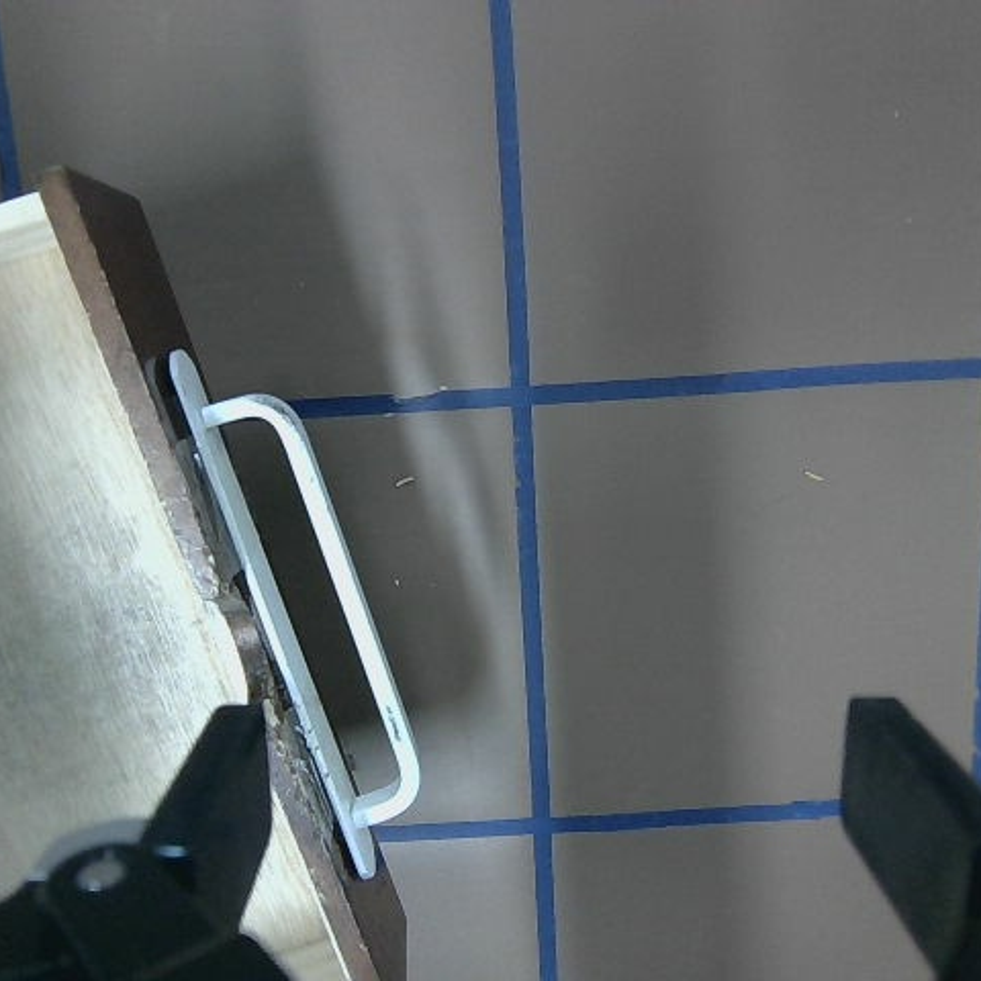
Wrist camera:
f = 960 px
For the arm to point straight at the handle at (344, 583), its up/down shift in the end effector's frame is 3.2cm down.
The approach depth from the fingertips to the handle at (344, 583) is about 17.3cm.
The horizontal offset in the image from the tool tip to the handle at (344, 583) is 6.5cm to the left.
